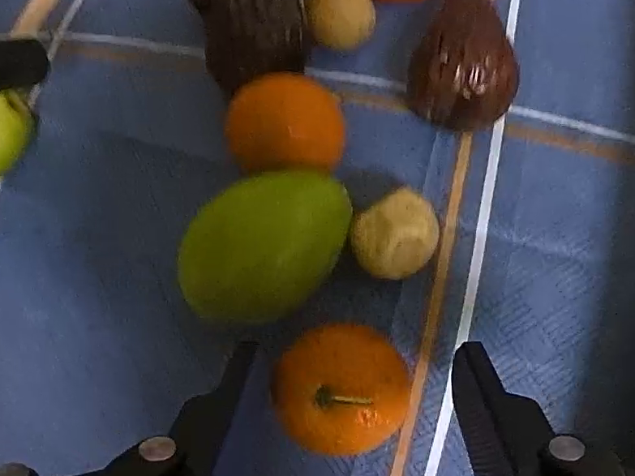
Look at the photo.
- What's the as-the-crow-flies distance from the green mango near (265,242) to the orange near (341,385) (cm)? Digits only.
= 3.9
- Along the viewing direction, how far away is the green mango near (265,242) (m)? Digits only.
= 0.120
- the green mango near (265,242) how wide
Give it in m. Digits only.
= 0.035
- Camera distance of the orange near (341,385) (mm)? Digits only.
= 113
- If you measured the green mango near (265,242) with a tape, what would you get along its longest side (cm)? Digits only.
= 5.0
